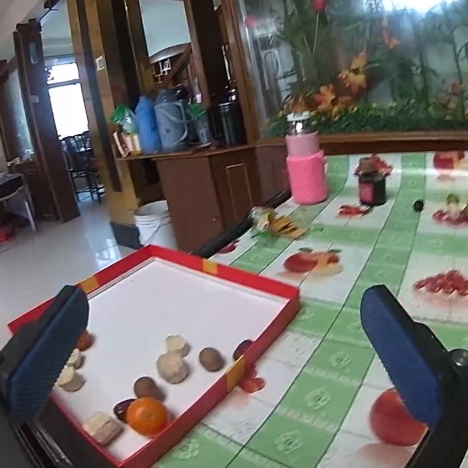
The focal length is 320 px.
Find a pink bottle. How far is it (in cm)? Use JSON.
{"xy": [306, 162], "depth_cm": 62.2}
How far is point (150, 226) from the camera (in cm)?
210.1
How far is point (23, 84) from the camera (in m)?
3.146
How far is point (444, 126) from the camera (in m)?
1.149
